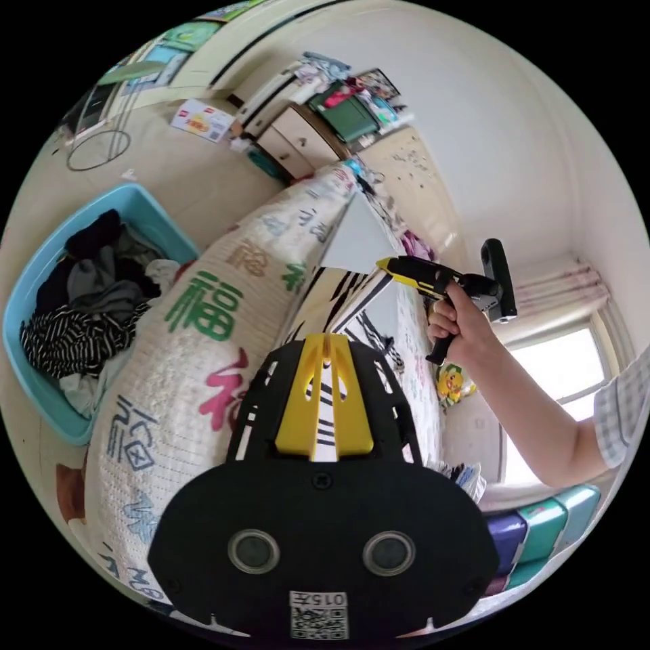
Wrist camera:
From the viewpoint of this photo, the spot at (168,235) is 323 millimetres away.
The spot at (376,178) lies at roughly 1009 millimetres from the camera.
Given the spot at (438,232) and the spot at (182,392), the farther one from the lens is the spot at (438,232).
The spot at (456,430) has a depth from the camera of 1253 millimetres.
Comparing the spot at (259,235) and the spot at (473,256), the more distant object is the spot at (473,256).
